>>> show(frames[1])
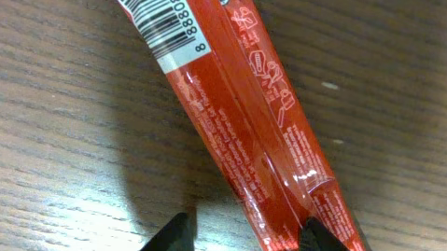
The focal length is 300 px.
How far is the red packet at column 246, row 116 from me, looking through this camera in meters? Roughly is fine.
~0.08 metres.

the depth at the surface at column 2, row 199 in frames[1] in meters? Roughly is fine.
~0.10 metres.

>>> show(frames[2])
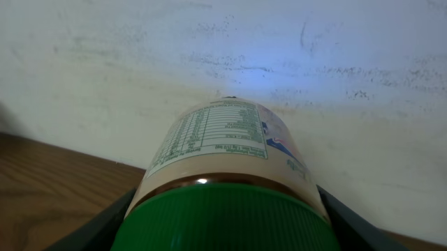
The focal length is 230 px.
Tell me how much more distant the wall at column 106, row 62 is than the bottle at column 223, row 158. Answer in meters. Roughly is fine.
~0.15 metres.

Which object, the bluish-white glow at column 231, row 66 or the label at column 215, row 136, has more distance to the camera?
The bluish-white glow.

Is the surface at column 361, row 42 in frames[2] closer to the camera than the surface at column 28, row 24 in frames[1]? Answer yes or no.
No.

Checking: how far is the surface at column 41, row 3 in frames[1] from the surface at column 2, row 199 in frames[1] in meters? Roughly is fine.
~0.06 metres.

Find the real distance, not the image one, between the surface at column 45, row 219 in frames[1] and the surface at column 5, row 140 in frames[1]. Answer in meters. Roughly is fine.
~0.03 metres.

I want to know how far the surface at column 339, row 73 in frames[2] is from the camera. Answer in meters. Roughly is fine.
~0.15 metres.

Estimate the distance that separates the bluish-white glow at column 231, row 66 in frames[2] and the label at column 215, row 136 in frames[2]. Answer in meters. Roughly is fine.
~0.11 metres.

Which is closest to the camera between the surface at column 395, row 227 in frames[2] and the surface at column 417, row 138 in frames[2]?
The surface at column 417, row 138 in frames[2].

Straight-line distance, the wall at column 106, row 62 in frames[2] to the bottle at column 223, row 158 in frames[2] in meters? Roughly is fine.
~0.20 metres.

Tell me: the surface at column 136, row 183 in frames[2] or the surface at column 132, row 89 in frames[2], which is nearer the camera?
The surface at column 132, row 89 in frames[2].

